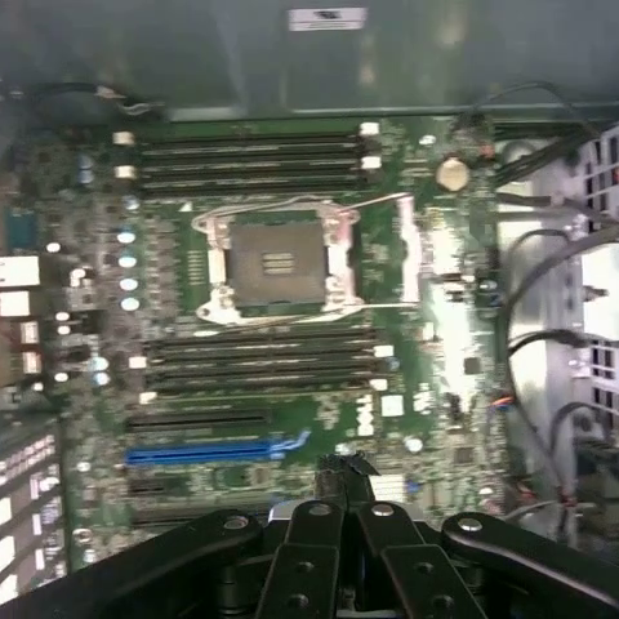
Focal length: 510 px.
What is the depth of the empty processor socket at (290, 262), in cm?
31.8
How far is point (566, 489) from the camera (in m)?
0.305
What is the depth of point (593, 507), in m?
0.273
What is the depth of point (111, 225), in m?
0.315
